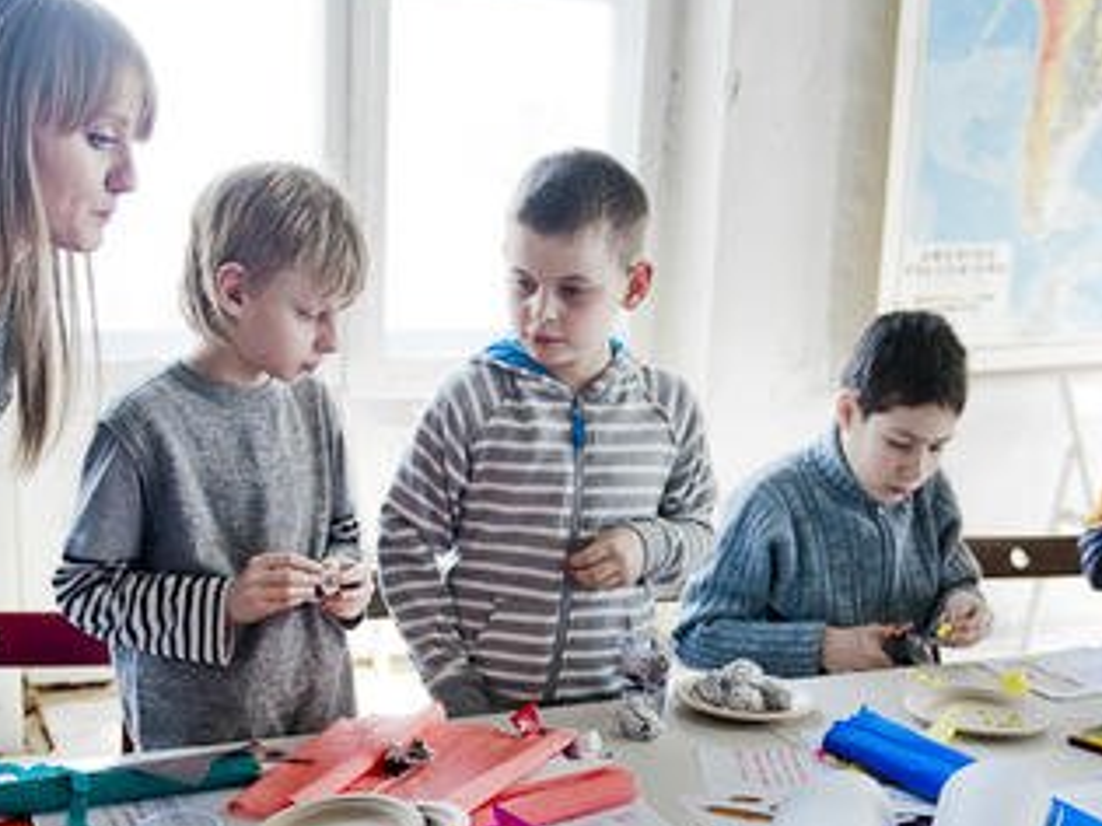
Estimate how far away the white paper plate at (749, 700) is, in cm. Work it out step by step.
Endpoints: (675, 703), (812, 710)
Actual size ≈ 16.0 cm
Size in pixels = √((812 - 675)² + (710 - 703)²) = 137 px
Focal length ≈ 1710 px
Depth = focal length · actual size / size in pixels = 1710 · 16.0 / 137 = 199.7 cm
